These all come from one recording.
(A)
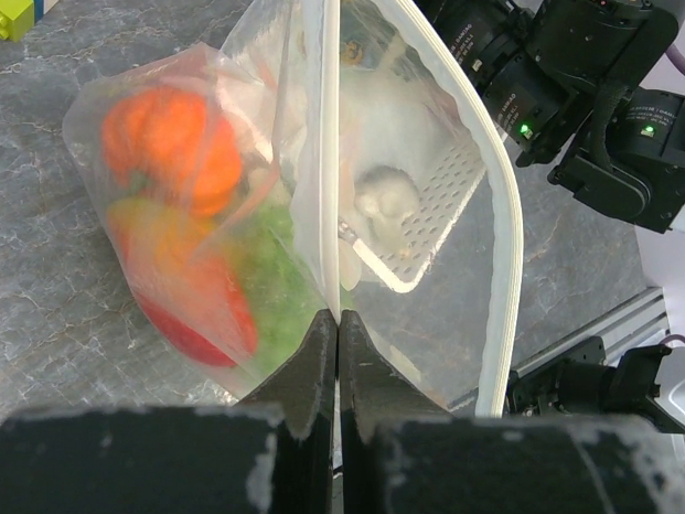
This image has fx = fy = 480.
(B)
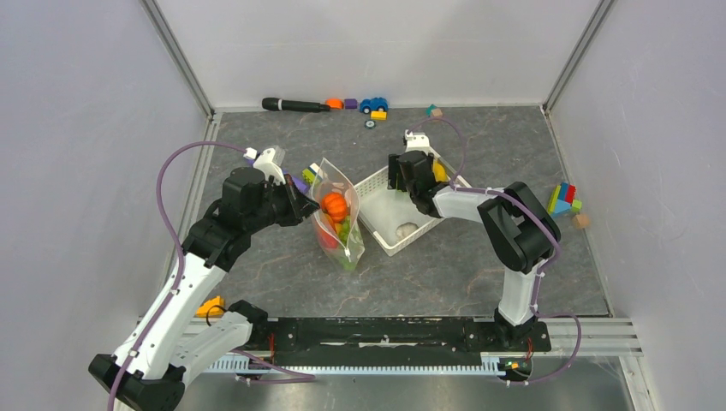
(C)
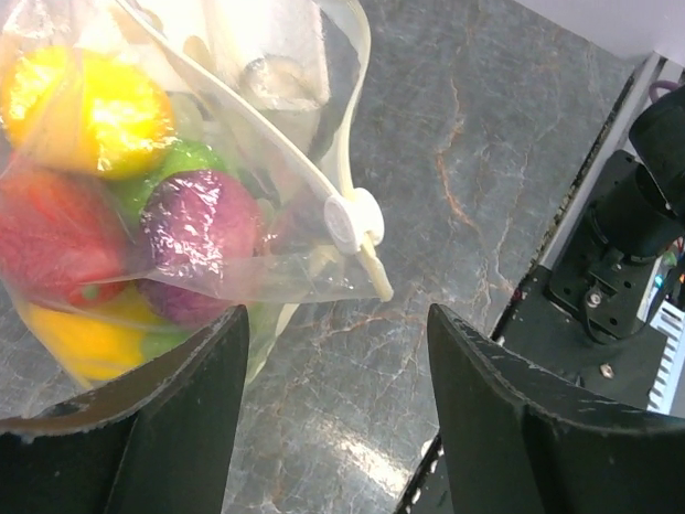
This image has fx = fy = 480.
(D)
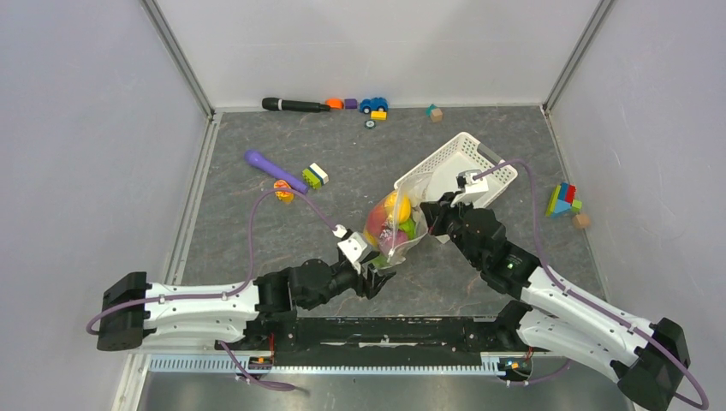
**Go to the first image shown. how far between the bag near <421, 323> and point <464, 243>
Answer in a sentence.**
Between the bag near <421, 323> and point <464, 243>, the distance is 107 mm.

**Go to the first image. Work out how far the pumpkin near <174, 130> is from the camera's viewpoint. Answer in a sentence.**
The camera sees the pumpkin near <174, 130> at a depth of 253 mm.

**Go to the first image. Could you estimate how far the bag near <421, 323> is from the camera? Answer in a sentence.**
From where the picture was taken, the bag near <421, 323> is about 485 mm away.

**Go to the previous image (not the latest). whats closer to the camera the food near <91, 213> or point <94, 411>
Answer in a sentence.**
Comparing the food near <91, 213> with point <94, 411>, the nearer to the camera is point <94, 411>.

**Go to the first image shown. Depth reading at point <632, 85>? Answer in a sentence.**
Point <632, 85> has a depth from the camera of 259 mm.

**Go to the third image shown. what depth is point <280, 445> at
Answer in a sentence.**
The distance from the camera to point <280, 445> comes out to 286 mm.

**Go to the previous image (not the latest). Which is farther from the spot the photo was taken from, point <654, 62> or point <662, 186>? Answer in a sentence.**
Between point <654, 62> and point <662, 186>, the more distant from the lens is point <654, 62>.

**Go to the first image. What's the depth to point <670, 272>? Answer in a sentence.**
Point <670, 272> is at a depth of 748 mm.

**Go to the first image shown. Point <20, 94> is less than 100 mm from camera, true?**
no

